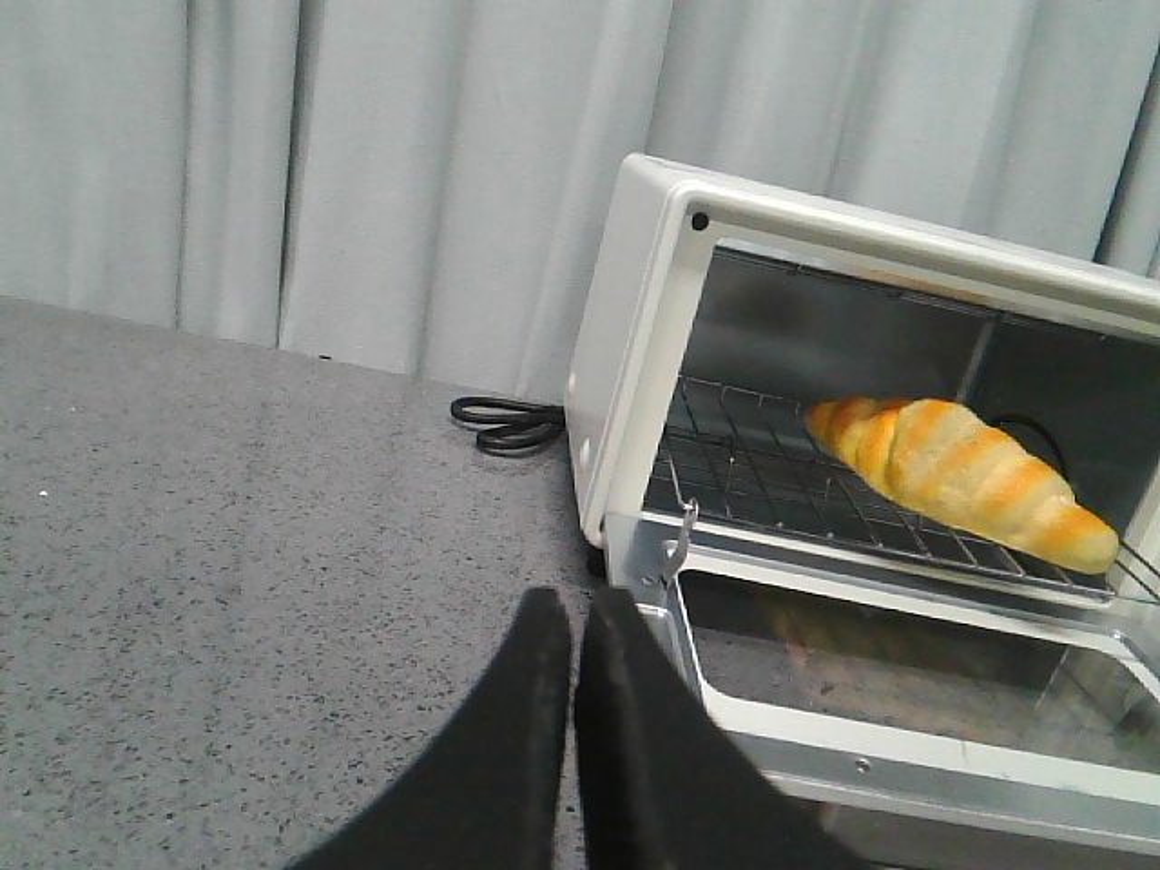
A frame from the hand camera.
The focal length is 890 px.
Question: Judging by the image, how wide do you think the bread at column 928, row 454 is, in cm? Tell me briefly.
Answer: That'd be about 5.3 centimeters.

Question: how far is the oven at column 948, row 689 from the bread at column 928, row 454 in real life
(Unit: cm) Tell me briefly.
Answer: Close to 11.5 centimeters.

